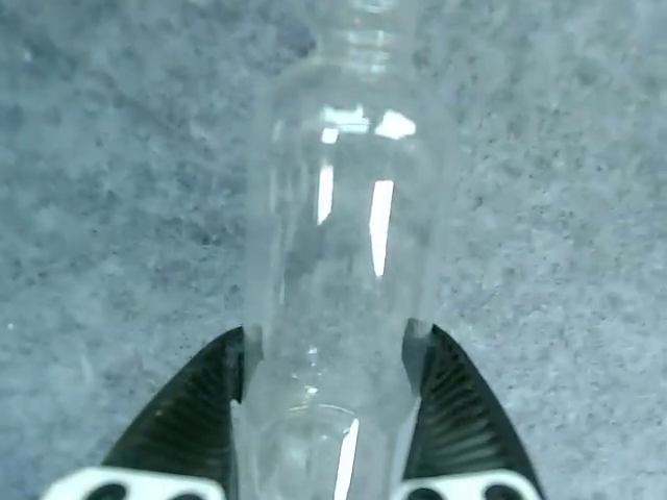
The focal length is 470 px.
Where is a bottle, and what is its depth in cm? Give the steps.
Pixel: (355, 167)
Endpoints: (247, 245), (437, 255)
Size in the image = √((437 − 247)² + (255 − 245)²) = 190 px
Actual size ≈ 5.5 cm
Distance from the camera = focal length × actual size / size in the image = 470 × 5.5 / 190 = 13.6 cm
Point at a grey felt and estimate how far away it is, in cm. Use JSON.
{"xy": [126, 94], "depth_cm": 12.3}
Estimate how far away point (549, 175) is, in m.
0.140
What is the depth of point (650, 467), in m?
0.168
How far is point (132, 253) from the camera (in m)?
0.132
